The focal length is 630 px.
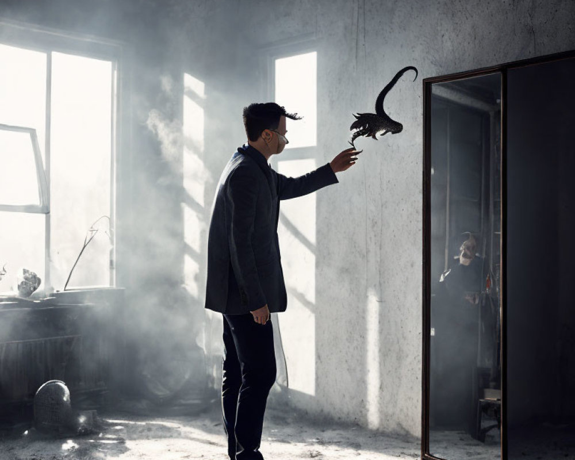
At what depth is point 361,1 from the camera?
3.68m

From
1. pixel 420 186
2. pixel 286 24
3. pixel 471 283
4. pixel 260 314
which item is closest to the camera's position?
pixel 260 314

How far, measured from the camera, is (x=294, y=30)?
4.02 m

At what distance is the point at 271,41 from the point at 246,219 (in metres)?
2.09

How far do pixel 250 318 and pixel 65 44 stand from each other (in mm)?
2725

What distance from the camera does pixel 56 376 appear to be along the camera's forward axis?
13.2ft

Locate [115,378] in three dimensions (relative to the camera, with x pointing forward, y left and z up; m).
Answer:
(4.35, 1.19, -1.03)

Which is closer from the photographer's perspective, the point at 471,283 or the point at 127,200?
the point at 471,283

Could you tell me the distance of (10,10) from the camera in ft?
13.0

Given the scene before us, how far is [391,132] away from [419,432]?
163 centimetres

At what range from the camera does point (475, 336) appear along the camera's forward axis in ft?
9.40

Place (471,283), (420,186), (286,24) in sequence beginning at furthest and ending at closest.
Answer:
(286,24), (420,186), (471,283)

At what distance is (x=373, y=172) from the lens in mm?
3633

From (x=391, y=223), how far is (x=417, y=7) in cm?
119

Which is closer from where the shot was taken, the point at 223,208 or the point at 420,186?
the point at 223,208

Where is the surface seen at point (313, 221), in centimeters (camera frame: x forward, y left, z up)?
(395, -16, 6)

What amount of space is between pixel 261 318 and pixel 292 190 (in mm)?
681

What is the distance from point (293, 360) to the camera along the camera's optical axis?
400cm

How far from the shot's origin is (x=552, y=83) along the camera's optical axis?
2652mm

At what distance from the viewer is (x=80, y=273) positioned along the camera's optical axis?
4.31 meters

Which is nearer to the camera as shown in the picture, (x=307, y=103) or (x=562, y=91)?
(x=562, y=91)

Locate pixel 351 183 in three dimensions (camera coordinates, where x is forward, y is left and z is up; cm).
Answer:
(373, -38, 28)

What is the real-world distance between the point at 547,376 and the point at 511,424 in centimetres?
27
